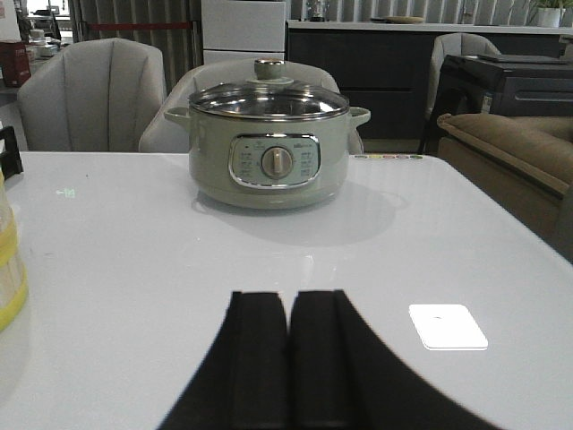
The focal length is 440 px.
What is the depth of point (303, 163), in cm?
57.5
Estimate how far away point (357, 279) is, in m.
0.472
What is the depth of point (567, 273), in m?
0.503
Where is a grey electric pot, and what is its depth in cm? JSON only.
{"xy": [269, 133], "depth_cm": 55.7}
